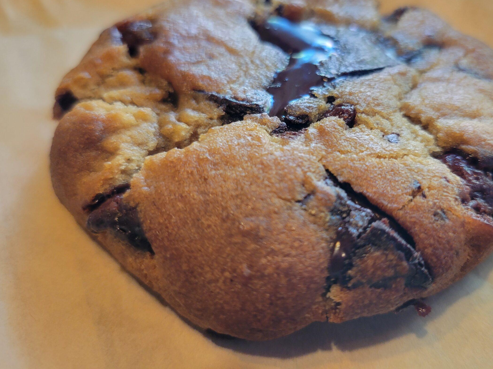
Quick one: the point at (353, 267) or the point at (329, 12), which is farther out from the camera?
point at (329, 12)

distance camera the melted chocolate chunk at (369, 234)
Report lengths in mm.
99

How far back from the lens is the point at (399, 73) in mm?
124

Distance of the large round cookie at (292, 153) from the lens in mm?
104

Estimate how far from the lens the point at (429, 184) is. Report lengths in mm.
105

